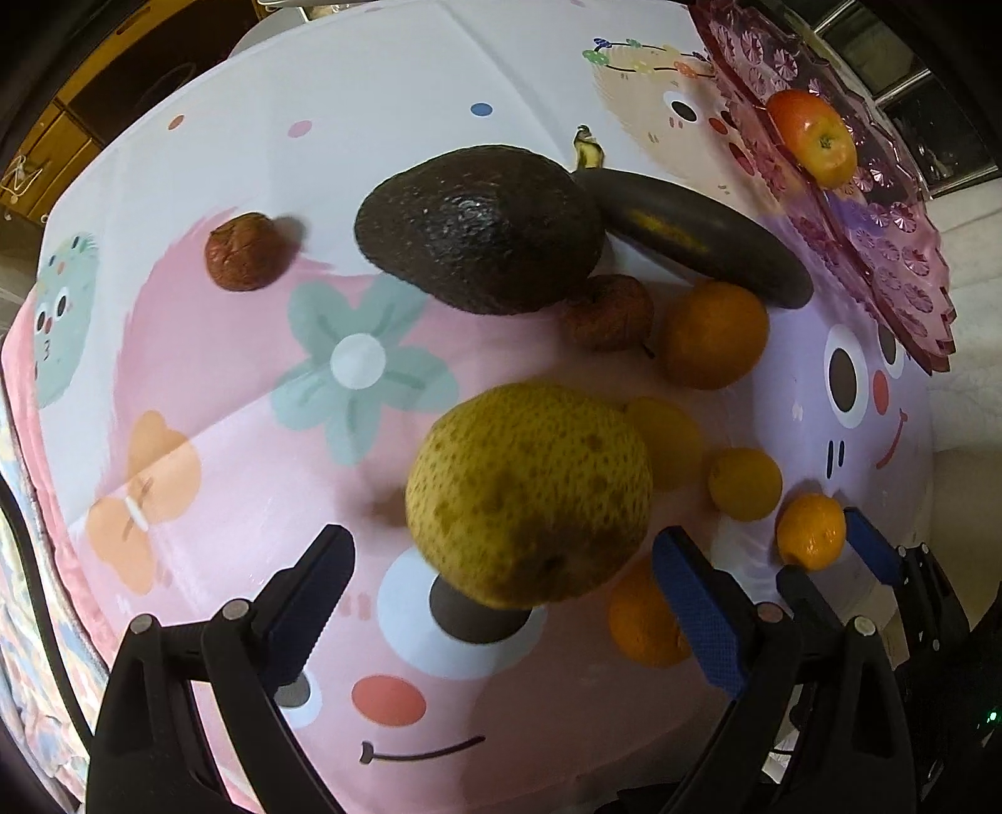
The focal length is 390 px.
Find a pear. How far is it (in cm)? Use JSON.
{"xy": [530, 495], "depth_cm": 8.3}
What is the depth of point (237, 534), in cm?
12.8
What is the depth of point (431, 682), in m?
0.139
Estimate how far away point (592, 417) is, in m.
0.096
